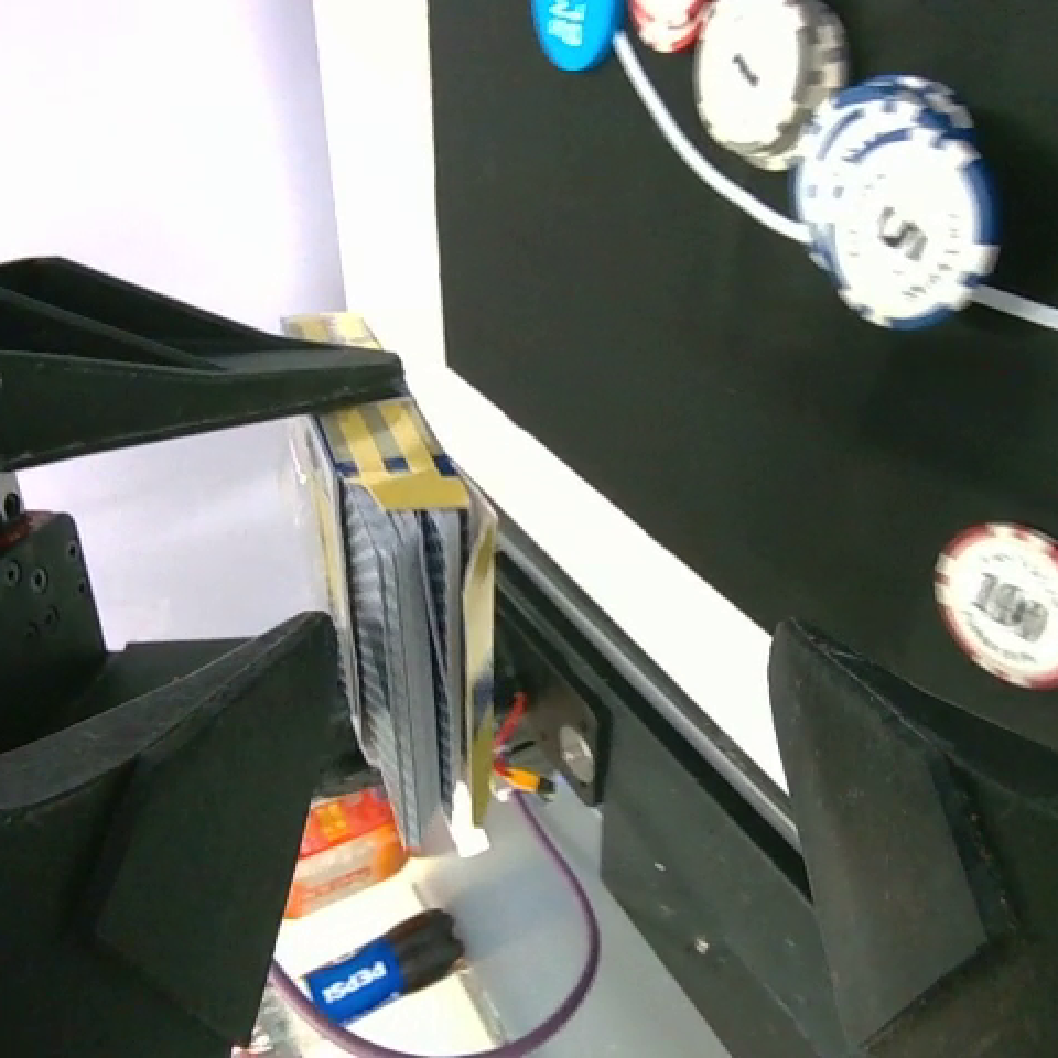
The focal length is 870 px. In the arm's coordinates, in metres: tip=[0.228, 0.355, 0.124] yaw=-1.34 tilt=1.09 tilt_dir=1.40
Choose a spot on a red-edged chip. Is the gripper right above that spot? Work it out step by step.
Red-edged chip: pixel (1019, 600)
Spot straight below the gripper: (553, 635)
Gap right in the image: about 0.013 m
Gap up in the image: about -0.024 m (measured parallel to the ground, though from here the point appears above the landing spot)
Image right, in the arm's axes = (cos(yaw), sin(yaw)) = (cos(-1.34), sin(-1.34)) = (0.229, -0.973)
Image up, in the arm's axes = (-sin(yaw), cos(yaw)) = (0.973, 0.229)
Move = gap right * image right + gap up * image up = 0.013 * (0.229, -0.973) + (-0.024) * (0.973, 0.229) = (-0.020, -0.018) m
Goal = tip + move = (0.228, 0.355) + (-0.020, -0.018) = (0.208, 0.337) m
Distance to move = sqrt((-0.020)^2 + (-0.018)^2) = 0.027 m
Lined up (within 0.02 m)? 0.027 >= 0.02, so no
